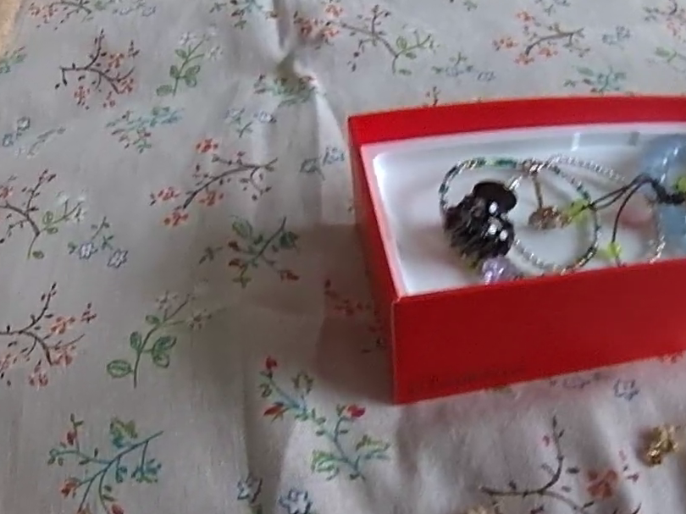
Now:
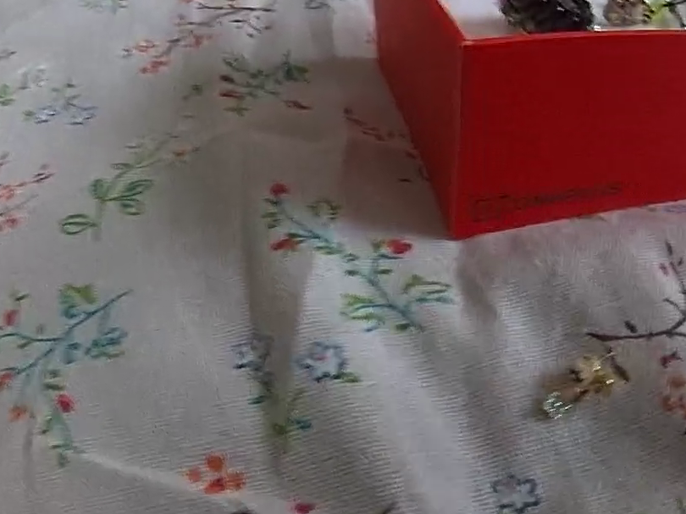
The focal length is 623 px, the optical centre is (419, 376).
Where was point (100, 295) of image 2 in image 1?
[140, 432]
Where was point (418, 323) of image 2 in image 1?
[363, 475]
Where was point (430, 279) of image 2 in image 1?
[375, 439]
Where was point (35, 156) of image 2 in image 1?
[81, 293]
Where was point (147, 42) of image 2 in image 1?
[170, 190]
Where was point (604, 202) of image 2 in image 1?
[511, 381]
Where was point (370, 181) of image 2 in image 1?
[339, 356]
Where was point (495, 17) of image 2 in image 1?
[440, 225]
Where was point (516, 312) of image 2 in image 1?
[432, 471]
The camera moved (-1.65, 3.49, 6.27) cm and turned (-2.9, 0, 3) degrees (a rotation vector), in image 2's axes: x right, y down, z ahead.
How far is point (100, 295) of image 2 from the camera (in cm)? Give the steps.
Same point in image 1: (140, 432)
Lens distortion: too large to triangulate
Depth by eye ≈ 14.2 cm
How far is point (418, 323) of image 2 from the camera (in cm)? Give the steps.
Same point in image 1: (363, 475)
Lens distortion: small
Without the rotation = (363, 475) rotated by (2.9, 0, -3) degrees = (368, 446)
Shift in y = 446 − 323 = 123 px
Pixels from centre = 446 − 376 = 70 px
Depth = (focal length × move down − pixels from centre × move ahead) / shift = (623 × 3.49 − 70 × 6.27) / 123 = (2174.27 − 438.9) / 123 = 1735.37 / 123 = 14.1 cm
